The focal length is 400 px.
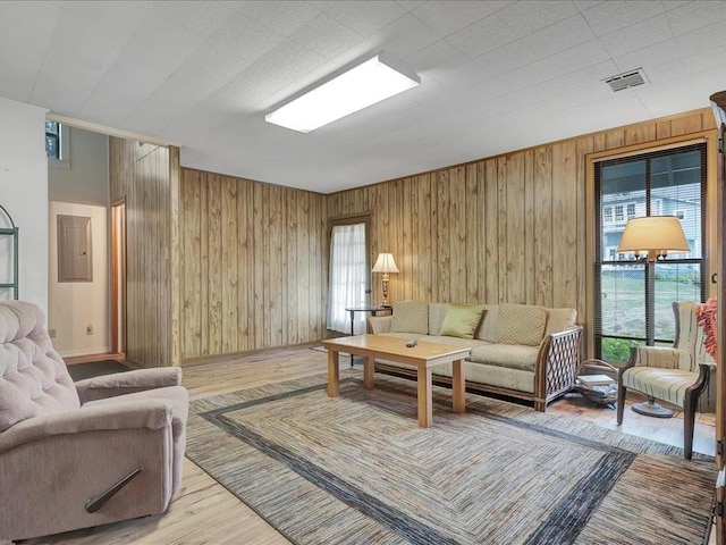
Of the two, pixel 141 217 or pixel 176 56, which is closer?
pixel 176 56

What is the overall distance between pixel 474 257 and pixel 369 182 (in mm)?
2069

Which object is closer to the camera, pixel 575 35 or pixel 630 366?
pixel 575 35

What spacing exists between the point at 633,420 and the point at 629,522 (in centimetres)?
153

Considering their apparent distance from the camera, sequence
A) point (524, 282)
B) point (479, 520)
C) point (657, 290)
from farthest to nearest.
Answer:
1. point (524, 282)
2. point (657, 290)
3. point (479, 520)

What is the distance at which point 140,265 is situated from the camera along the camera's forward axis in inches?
205

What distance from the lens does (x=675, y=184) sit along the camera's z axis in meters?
3.54

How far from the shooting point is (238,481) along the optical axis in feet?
7.29

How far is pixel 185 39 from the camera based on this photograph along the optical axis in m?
2.34

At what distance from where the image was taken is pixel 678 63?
8.48ft

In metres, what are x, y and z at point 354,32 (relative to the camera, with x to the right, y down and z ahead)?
(-0.05, -1.35, 2.26)

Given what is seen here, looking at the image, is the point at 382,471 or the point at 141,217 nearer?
the point at 382,471

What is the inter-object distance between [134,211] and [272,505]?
4.72 meters

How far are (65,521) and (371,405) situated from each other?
7.31 feet

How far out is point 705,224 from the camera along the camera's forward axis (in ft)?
10.9

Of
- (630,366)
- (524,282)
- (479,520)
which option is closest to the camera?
(479,520)

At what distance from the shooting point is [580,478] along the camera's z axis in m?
2.23

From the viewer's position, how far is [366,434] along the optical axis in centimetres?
286

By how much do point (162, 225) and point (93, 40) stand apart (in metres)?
2.42

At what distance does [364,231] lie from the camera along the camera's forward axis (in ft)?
20.5

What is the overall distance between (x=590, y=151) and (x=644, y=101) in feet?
2.65

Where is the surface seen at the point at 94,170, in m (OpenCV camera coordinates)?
(-4.10, -1.55, 6.14)

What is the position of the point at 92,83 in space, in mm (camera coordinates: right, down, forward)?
(-1943, -1356, 2883)
